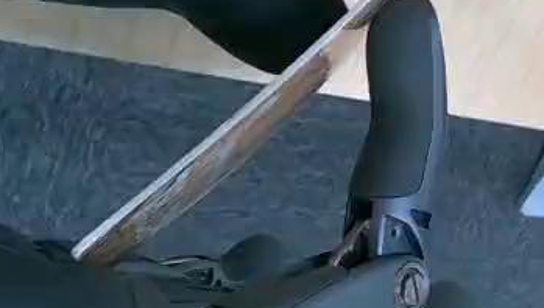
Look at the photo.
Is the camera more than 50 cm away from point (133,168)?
yes
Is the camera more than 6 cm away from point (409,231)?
yes
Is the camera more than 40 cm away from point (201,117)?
yes
